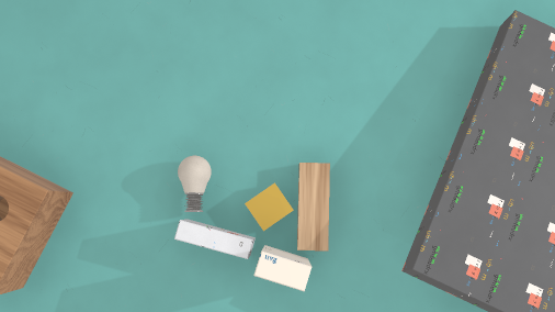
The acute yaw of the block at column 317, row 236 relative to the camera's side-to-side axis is 88°.
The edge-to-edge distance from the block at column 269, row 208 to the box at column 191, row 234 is 1 cm.
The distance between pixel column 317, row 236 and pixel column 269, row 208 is 5 cm.
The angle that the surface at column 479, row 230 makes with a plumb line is 81°.
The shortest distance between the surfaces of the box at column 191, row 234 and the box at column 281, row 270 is 1 cm.
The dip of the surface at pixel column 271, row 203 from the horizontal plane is 0°.
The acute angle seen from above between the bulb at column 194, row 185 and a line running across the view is 90°.
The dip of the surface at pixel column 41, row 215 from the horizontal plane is 89°.
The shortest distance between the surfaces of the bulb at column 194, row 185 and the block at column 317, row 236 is 8 cm.
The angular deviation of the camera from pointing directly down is 6°.
